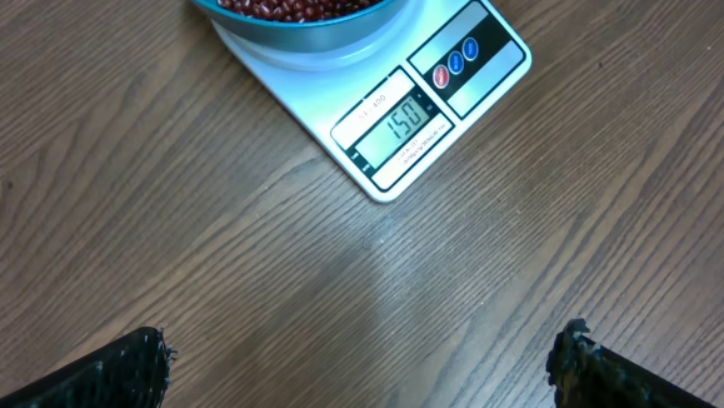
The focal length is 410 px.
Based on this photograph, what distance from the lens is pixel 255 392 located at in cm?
26.6

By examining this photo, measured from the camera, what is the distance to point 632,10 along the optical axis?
30.2 cm

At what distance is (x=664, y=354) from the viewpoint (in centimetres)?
27.3

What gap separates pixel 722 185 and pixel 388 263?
0.820 feet

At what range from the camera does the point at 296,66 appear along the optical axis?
25.7 centimetres

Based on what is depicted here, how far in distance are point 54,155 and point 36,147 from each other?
0.045ft

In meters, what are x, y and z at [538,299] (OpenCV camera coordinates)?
(0.121, 0.066, 0.276)

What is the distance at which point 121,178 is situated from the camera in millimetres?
280

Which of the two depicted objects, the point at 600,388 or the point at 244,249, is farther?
the point at 244,249

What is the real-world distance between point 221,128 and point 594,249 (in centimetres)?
27.5

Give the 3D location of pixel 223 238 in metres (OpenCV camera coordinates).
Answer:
(-0.094, 0.023, 0.277)

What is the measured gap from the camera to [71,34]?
0.29 m

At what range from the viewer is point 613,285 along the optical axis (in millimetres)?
278

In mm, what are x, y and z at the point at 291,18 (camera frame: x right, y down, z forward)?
(-42, -112, 245)

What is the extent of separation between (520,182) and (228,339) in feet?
0.75

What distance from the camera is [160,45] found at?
0.957 feet

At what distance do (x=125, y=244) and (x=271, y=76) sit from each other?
15.0 cm

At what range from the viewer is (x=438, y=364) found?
270 millimetres

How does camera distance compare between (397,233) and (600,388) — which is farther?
(397,233)

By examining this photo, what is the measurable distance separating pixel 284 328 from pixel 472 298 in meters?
0.13
